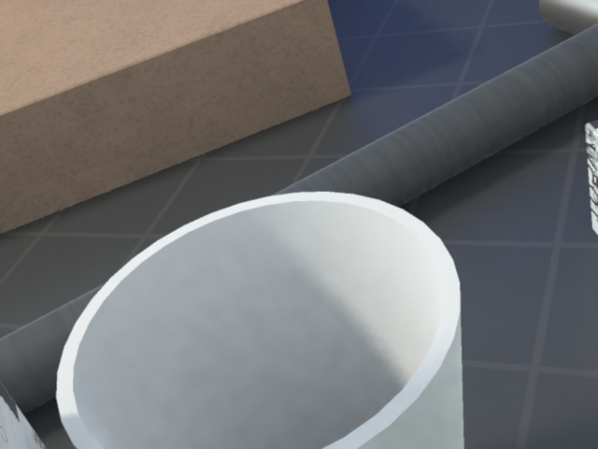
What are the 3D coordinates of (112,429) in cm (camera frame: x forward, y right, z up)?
(15.7, -3.4, -3.8)

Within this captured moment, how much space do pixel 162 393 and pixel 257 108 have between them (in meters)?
0.21

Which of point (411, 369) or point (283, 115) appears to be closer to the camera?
point (411, 369)

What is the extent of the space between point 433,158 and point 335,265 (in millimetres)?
127

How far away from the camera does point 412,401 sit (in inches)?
4.95

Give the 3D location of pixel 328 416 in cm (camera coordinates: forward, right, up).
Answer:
(20.5, 0.7, -4.7)

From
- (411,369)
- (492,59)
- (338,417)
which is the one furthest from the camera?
(492,59)

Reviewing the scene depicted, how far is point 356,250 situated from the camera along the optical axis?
0.17 metres

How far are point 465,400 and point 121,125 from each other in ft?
0.65

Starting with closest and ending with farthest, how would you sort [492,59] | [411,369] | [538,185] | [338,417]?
[411,369], [338,417], [538,185], [492,59]

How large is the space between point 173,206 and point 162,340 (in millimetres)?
178

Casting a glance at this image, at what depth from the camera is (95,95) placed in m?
0.35

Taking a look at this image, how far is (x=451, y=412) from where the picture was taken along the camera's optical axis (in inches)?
5.60

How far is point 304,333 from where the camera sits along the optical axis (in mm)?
193

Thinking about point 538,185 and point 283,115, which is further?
point 283,115

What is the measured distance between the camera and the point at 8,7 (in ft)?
1.49

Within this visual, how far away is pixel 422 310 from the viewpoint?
0.542 feet

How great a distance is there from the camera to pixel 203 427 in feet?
0.62

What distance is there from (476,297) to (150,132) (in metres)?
0.17

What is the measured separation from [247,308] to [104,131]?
0.636 feet

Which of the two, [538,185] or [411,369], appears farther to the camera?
[538,185]

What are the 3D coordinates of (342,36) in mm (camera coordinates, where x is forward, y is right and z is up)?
(439, 23, 97)

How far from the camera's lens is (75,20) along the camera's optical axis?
40.9 cm
